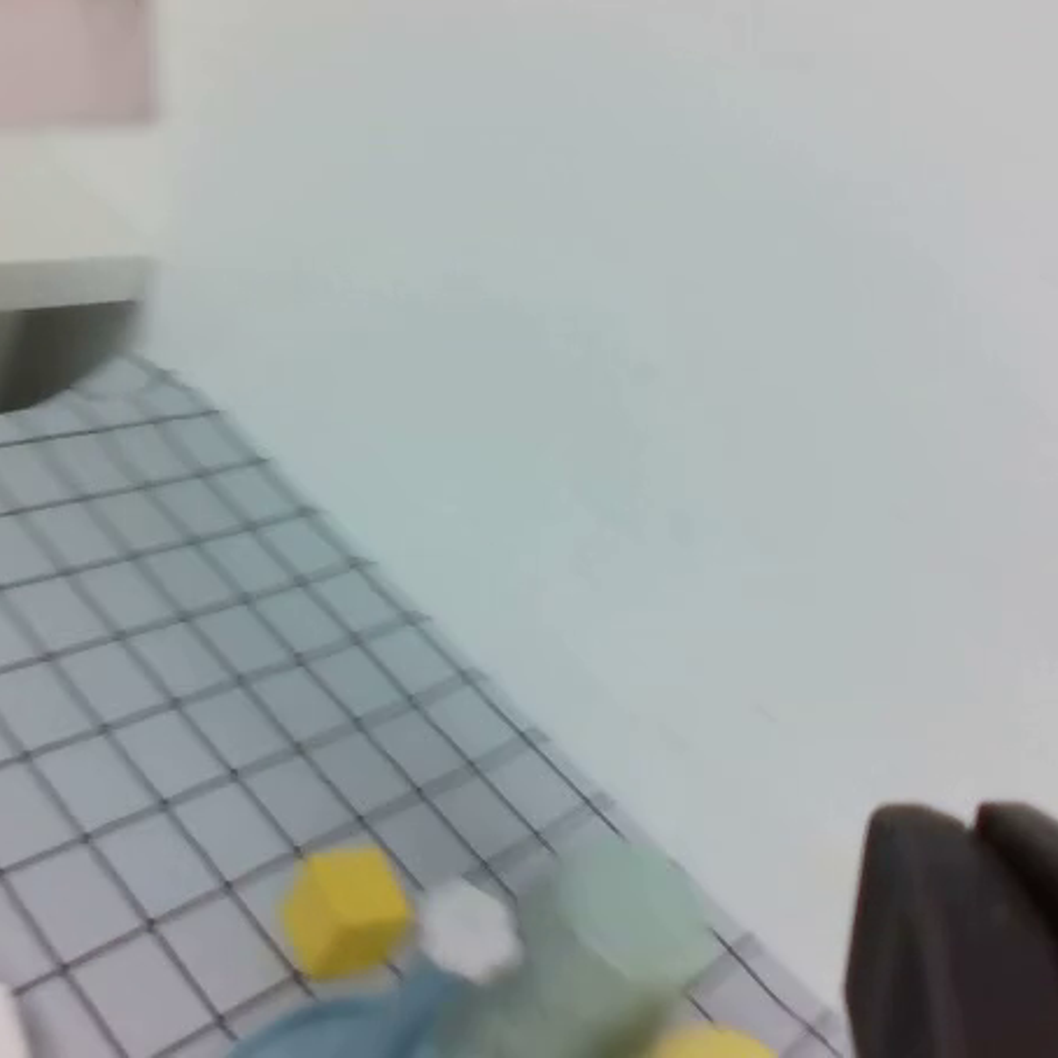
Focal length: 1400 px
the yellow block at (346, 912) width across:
0.04 m.
